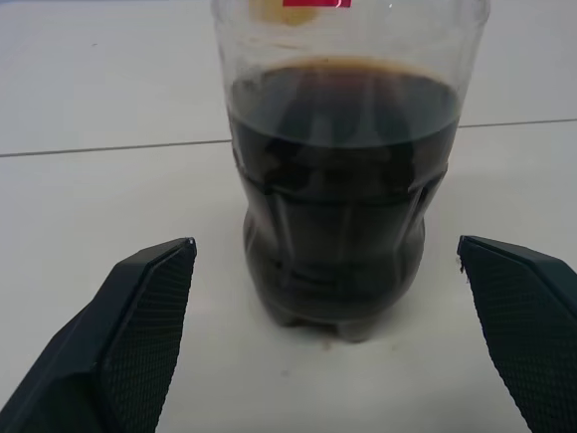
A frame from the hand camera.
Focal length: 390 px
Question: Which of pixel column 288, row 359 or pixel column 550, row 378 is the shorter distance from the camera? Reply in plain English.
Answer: Pixel column 550, row 378, I think.

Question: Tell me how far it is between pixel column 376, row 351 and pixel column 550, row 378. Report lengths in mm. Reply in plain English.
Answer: The distance is about 72 millimetres.

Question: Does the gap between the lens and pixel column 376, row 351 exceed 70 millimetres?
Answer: yep

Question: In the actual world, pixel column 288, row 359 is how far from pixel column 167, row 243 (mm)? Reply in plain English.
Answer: 63 millimetres or so.

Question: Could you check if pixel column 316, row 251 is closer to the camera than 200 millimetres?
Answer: yep

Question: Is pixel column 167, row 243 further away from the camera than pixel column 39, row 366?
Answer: yep

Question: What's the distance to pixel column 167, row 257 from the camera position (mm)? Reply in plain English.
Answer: About 85 millimetres.

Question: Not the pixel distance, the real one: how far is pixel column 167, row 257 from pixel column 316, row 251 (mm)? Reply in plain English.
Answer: Looks like 44 millimetres.

